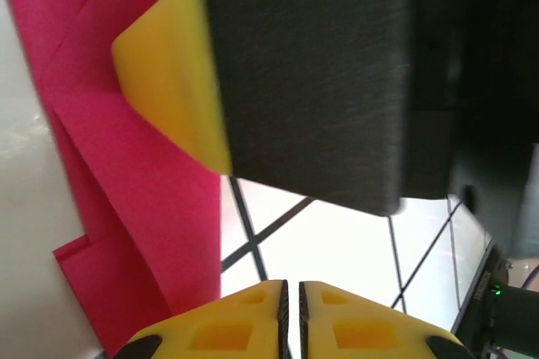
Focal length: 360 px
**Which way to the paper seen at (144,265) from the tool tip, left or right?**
left

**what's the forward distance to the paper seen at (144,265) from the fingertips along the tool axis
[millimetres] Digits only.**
7

